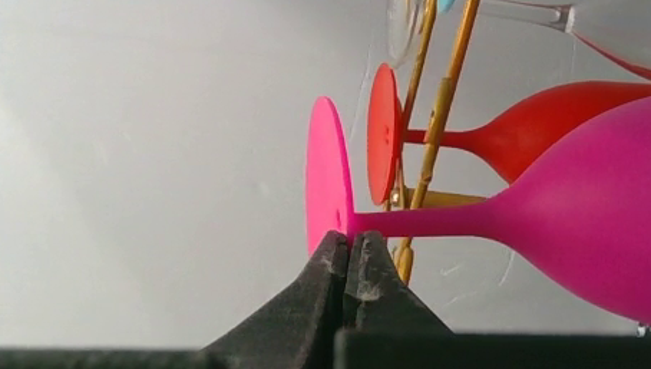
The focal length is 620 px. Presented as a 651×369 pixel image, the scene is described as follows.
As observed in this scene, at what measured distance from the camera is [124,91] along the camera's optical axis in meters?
0.618

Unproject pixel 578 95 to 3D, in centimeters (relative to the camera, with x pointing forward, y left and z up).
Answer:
(32.0, -13.6, 4.8)

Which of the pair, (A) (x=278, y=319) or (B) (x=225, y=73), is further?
(B) (x=225, y=73)

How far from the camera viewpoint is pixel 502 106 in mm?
620

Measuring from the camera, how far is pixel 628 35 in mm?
297

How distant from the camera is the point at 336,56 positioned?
611 millimetres

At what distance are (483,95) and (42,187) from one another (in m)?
0.448

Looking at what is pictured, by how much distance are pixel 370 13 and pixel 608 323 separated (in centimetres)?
42.6

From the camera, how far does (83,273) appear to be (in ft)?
2.149

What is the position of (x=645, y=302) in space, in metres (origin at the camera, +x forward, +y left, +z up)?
(0.166, -0.090, -0.033)

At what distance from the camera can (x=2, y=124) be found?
0.626m

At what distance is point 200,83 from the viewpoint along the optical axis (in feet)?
2.024

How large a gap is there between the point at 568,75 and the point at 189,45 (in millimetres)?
379

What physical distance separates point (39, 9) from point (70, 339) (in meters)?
0.330

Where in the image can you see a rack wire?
(463, 35)

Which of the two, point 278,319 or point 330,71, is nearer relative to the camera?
point 278,319

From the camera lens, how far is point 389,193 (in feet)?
1.025

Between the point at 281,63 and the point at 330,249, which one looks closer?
the point at 330,249
